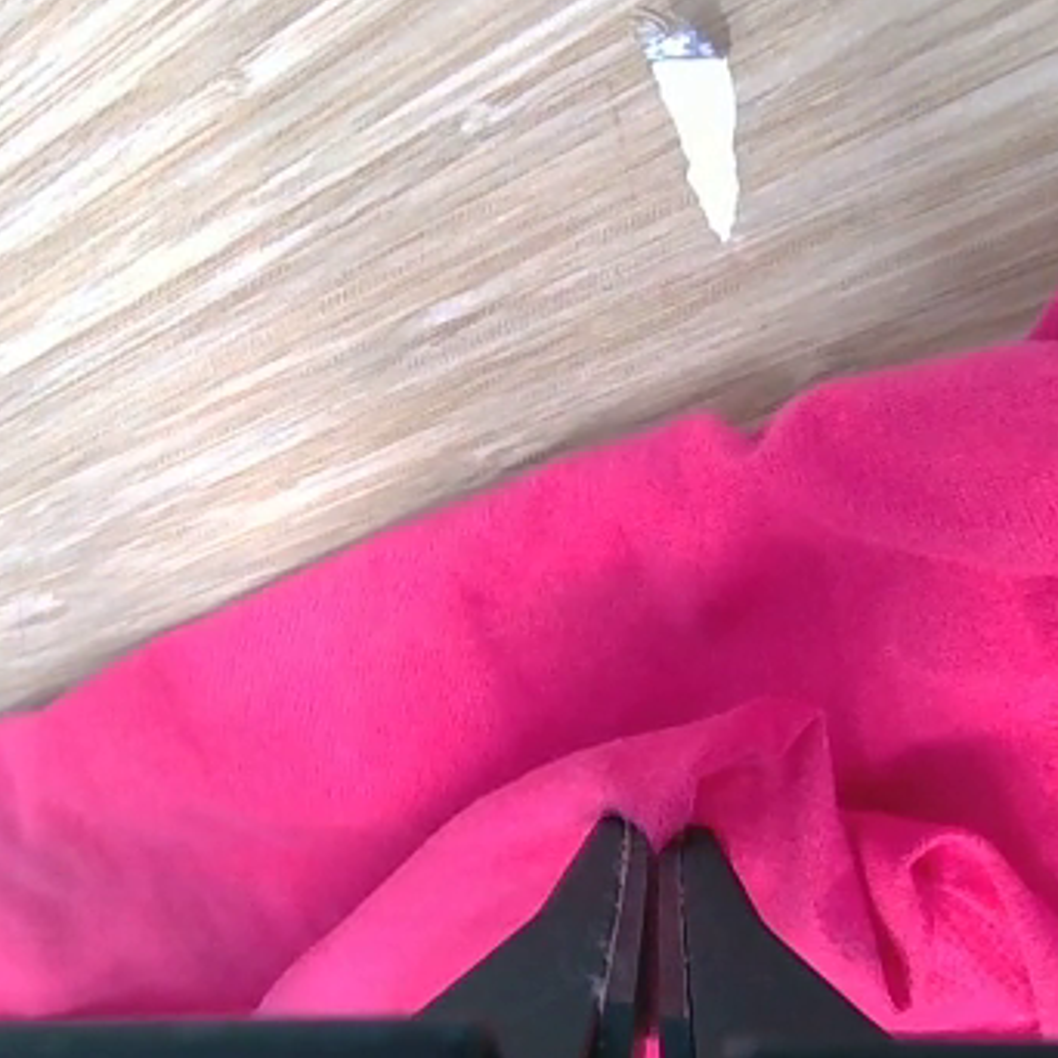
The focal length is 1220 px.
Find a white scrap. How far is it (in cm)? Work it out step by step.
Pixel: (694, 81)
Edge pixels: (676, 27), (735, 206)
Span in the image = √((735 - 676)² + (206 - 27)²) = 188 px
Real span ≈ 2.4 cm
Depth = focal length × real span / span in the image = 1220 × 2.4 / 188 = 15.6 cm
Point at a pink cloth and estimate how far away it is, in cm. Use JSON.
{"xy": [985, 645], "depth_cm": 16.2}
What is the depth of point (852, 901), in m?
0.168
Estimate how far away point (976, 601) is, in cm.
16.0
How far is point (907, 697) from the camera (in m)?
0.170
